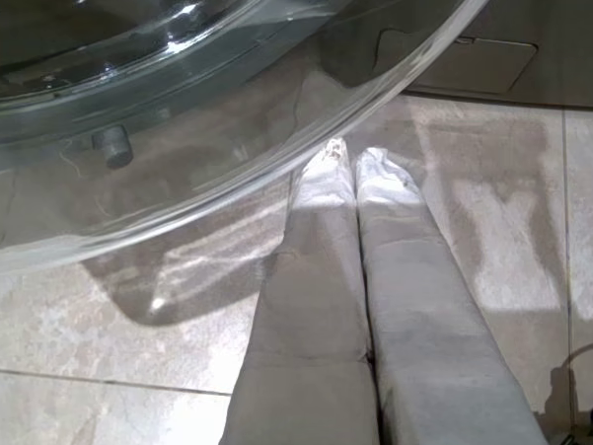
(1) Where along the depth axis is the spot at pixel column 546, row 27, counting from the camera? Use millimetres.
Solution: Around 654 millimetres.
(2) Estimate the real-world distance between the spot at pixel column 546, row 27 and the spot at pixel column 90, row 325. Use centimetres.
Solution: Around 59.1 centimetres.
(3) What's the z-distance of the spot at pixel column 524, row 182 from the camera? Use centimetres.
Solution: Around 80.0 centimetres.
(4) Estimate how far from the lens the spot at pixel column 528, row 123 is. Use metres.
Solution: Around 0.823 metres.
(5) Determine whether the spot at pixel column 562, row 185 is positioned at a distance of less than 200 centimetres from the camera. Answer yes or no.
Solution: Yes.
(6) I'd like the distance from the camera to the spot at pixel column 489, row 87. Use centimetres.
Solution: Around 77.7 centimetres.
